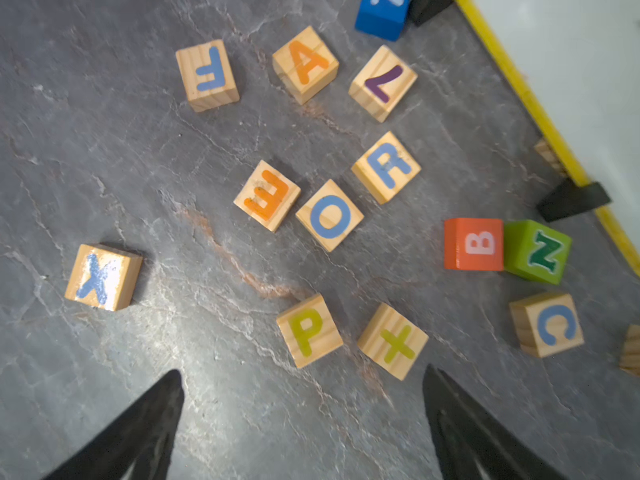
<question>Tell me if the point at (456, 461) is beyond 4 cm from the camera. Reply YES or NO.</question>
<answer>YES</answer>
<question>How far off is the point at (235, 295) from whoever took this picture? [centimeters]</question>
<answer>16.5 cm.</answer>
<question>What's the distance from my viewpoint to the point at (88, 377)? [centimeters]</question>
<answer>Maybe 15.2 cm.</answer>
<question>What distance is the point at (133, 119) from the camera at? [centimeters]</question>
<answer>The point at (133, 119) sits about 16.1 cm away.</answer>
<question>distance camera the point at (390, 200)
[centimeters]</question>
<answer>17.8 cm from the camera.</answer>
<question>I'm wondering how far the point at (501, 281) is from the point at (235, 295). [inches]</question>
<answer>Close to 6.7 in.</answer>
